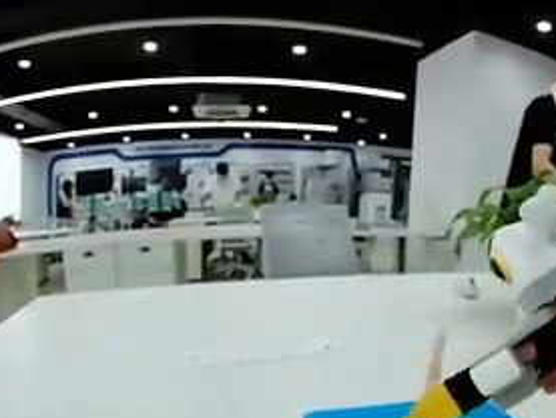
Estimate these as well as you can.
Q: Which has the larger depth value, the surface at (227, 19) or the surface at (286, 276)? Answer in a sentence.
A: The surface at (227, 19) is farther.
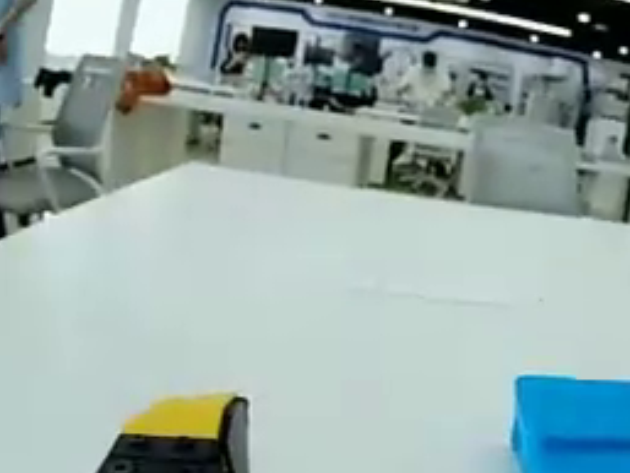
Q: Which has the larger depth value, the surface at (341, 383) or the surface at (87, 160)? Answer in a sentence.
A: The surface at (87, 160) is farther.
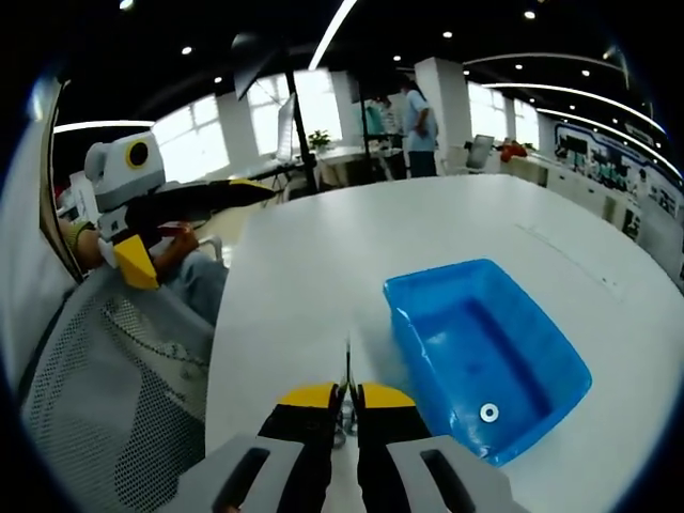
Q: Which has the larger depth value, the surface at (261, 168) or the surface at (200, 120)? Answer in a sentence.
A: The surface at (200, 120) is farther.
